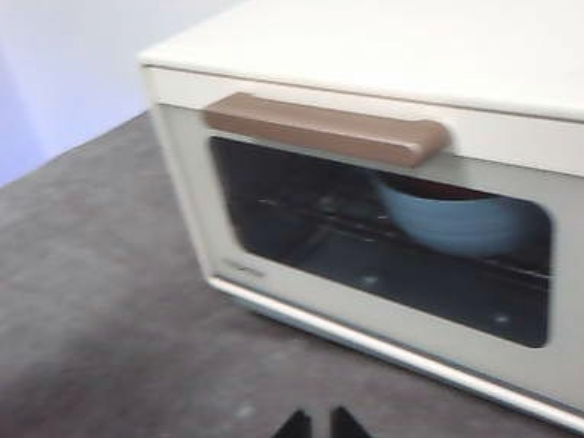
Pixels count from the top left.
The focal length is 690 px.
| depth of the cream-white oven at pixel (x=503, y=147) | 28.8cm. |
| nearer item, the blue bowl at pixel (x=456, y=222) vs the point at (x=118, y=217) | The blue bowl at pixel (x=456, y=222). |
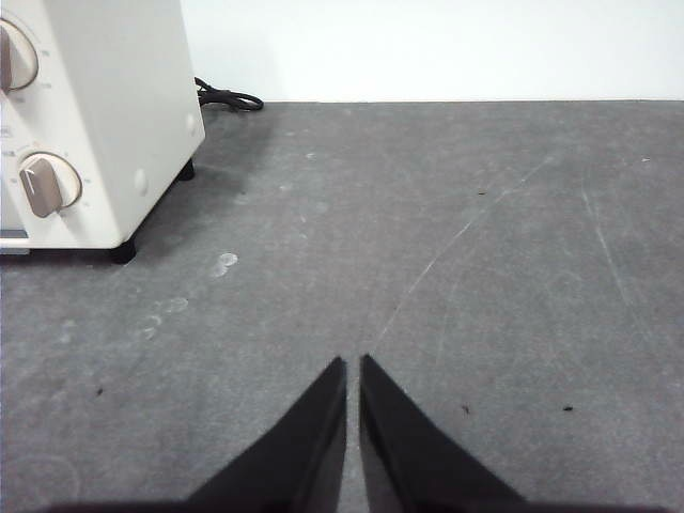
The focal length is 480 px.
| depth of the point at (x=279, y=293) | 33.2cm. |
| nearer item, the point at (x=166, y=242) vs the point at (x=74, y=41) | The point at (x=74, y=41). |
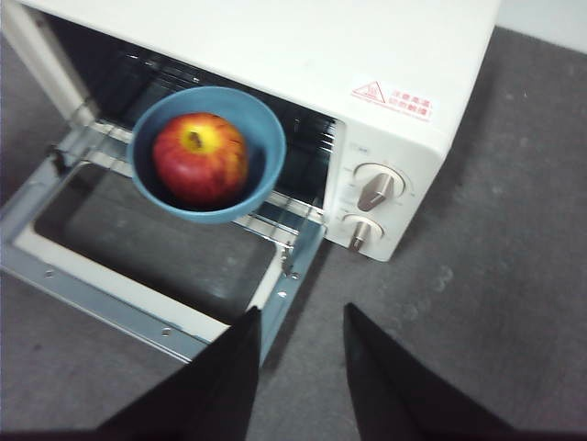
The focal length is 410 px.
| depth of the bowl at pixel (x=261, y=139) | 35.6cm. |
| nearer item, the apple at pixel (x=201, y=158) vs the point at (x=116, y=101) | The apple at pixel (x=201, y=158). |
